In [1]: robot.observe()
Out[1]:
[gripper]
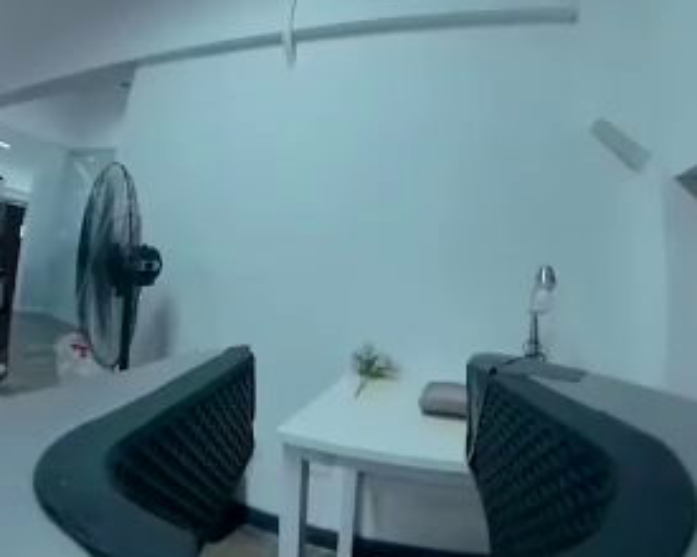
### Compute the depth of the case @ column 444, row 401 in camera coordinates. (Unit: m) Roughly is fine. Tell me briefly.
0.9 meters, roughly.

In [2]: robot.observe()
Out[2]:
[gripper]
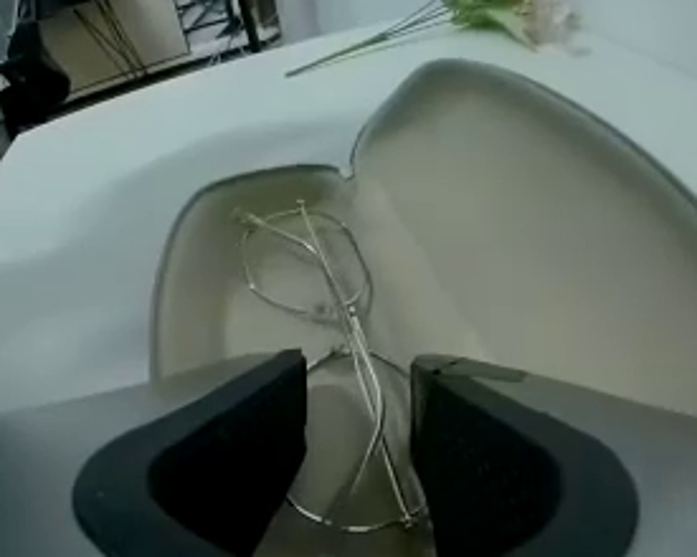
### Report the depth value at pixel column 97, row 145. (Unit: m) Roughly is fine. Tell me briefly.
Somewhere near 0.3 meters.

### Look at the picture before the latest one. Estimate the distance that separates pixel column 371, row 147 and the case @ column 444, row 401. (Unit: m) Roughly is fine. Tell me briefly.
Close to 0.9 meters.

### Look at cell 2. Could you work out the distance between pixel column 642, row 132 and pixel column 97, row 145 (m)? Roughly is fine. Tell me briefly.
~0.4 meters

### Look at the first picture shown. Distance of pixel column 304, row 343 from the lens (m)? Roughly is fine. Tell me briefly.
Estimated at 1.4 meters.

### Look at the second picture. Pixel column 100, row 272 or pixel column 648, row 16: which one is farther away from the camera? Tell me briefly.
My answer is pixel column 648, row 16.

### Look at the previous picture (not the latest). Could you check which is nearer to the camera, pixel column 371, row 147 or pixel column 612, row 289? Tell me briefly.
Going with pixel column 612, row 289.

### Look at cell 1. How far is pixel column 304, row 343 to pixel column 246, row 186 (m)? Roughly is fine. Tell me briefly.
Around 0.7 meters.

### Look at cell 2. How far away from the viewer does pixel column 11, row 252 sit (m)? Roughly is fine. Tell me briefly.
Its depth is about 0.2 meters.

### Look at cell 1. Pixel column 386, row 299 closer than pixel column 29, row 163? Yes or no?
Yes.

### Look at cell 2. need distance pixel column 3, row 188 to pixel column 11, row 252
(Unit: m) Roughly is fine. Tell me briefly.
0.1 meters

